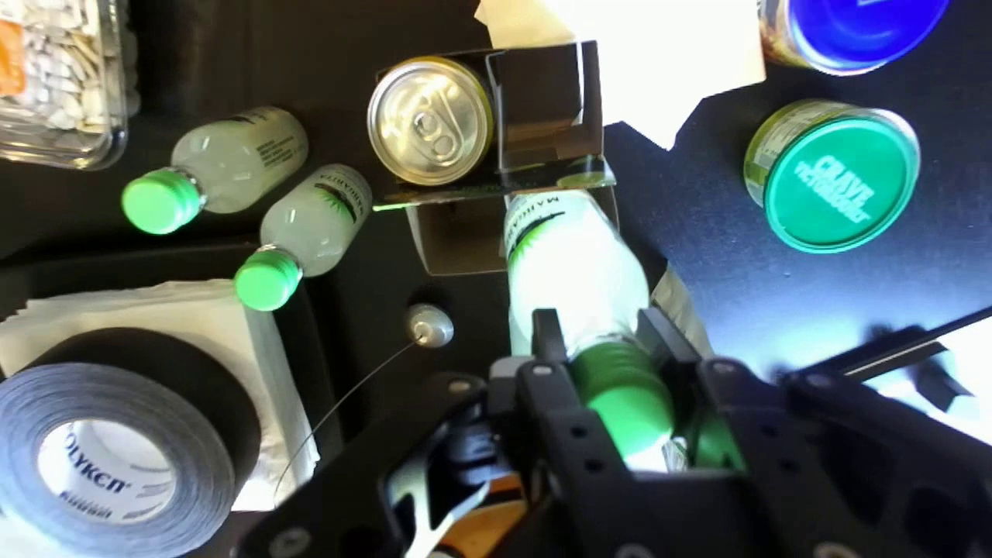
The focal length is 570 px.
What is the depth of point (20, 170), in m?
0.406
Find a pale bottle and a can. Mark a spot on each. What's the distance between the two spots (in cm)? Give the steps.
Pale bottle: pixel (573, 264), depth: about 19.4 cm
Can: pixel (430, 119), depth: about 26.1 cm
Offset in the image plane: about 8.9 cm
Depth offset = 26.1 - 19.4 = 6.7 cm
Distance = sqrt(offset in the image plane^2 + depth offset^2) = sqrt(8.9^2 + 6.7^2) = 11.1 cm
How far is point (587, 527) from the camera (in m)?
0.074
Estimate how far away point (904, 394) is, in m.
0.491
